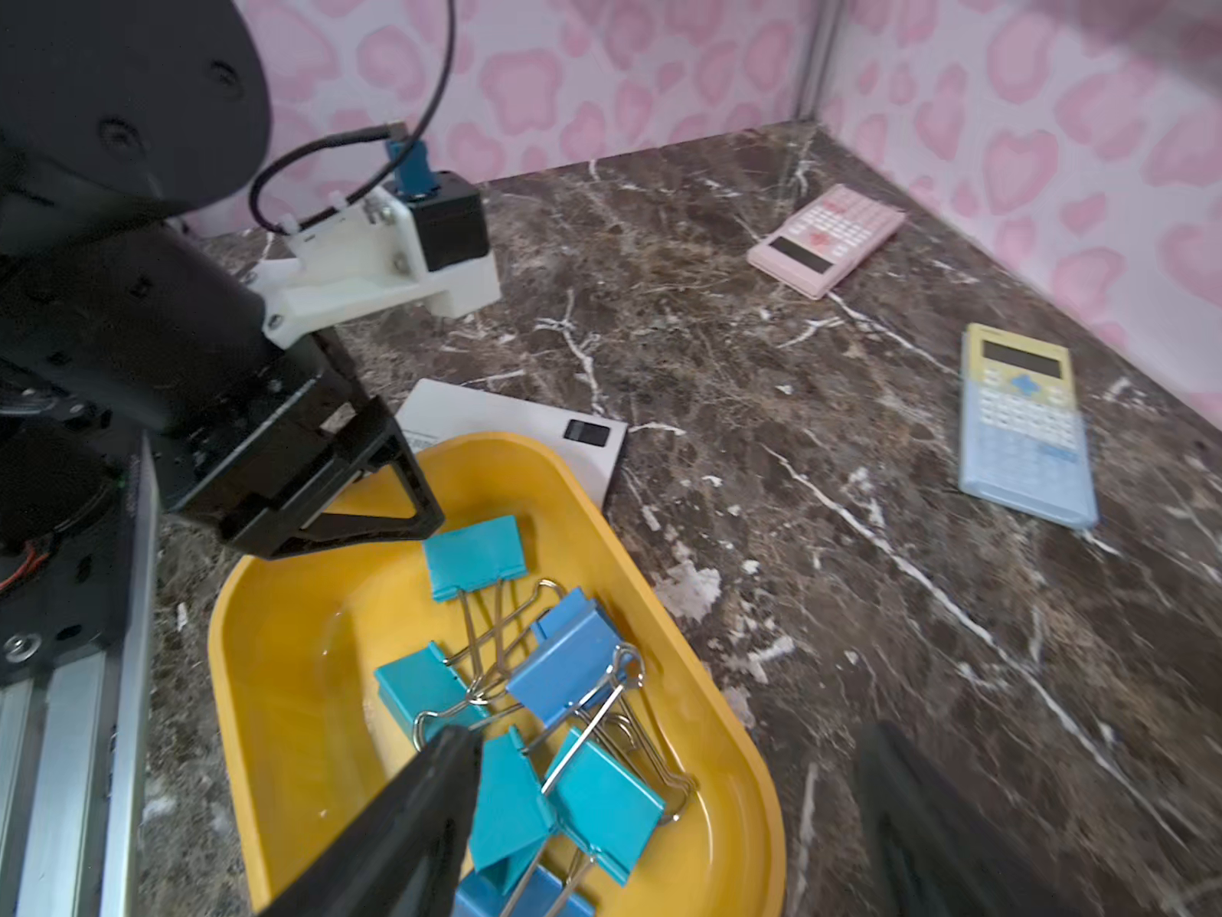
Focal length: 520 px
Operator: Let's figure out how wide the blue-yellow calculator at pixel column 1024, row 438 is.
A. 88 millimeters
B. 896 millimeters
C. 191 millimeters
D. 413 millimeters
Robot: A
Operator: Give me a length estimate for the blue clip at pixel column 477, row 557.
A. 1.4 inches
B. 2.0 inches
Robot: B
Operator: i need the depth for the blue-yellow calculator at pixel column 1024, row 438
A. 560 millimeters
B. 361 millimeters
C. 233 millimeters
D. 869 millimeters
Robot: B
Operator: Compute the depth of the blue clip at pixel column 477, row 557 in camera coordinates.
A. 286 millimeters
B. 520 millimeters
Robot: A
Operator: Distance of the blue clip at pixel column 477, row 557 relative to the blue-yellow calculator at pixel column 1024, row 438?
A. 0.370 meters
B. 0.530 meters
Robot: A
